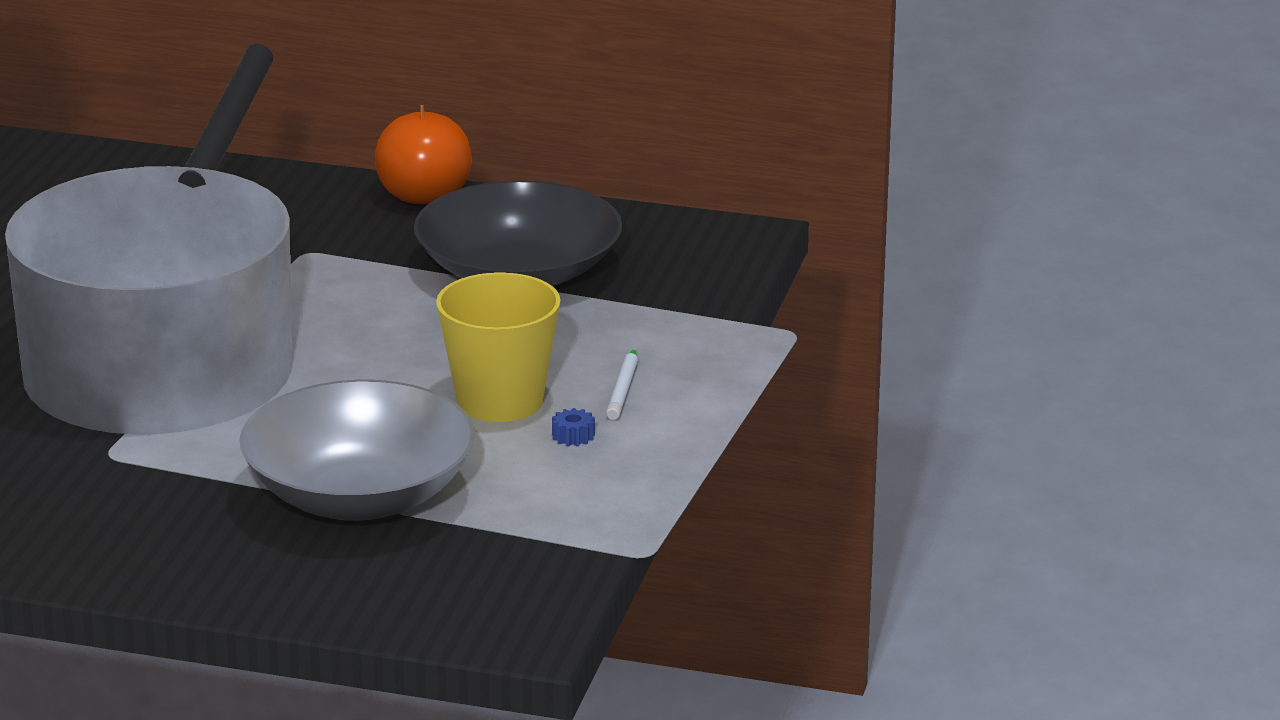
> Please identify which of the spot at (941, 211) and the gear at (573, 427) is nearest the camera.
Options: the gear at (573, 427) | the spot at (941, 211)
the gear at (573, 427)
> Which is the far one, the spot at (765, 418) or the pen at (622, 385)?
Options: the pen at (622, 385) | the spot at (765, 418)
the spot at (765, 418)
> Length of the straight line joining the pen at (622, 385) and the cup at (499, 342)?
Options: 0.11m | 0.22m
0.11m
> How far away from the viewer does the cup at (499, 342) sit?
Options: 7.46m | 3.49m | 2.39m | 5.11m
2.39m
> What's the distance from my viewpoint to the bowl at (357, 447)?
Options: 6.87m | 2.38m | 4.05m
2.38m
